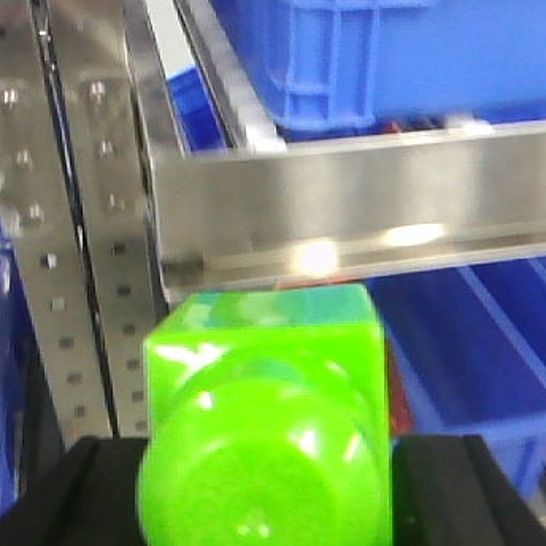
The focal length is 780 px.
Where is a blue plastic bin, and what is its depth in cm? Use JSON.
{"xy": [473, 380], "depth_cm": 109.7}
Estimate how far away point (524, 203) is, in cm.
54.3
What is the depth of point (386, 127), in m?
0.569
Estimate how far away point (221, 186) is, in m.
0.490
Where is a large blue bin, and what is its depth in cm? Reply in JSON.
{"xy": [361, 21], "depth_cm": 50.8}
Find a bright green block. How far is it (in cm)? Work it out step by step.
Pixel: (265, 481)
Opposite edges: (138, 486), (389, 482)
Size in pixels = √((389 − 138)² + (486 − 482)²) = 251 px
True size ≈ 2.9 cm
Distance from the camera = focal length × true size / size in pixels = 780 × 2.9 / 251 = 9.0 cm
